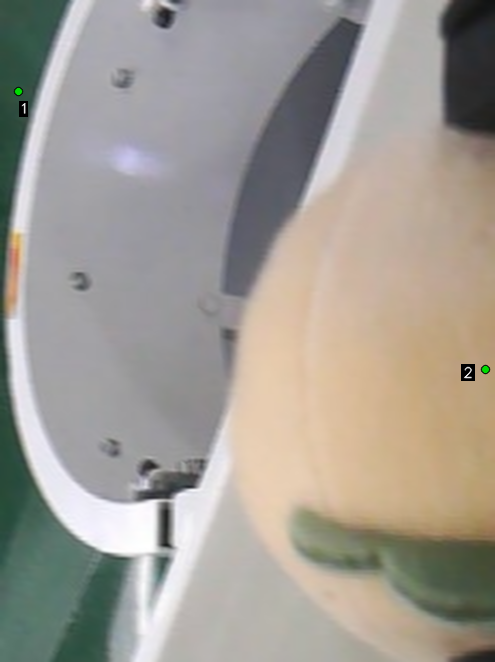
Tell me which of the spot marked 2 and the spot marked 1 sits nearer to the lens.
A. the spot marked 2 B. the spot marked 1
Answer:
A
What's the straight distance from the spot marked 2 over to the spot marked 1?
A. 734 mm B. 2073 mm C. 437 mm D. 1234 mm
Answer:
D
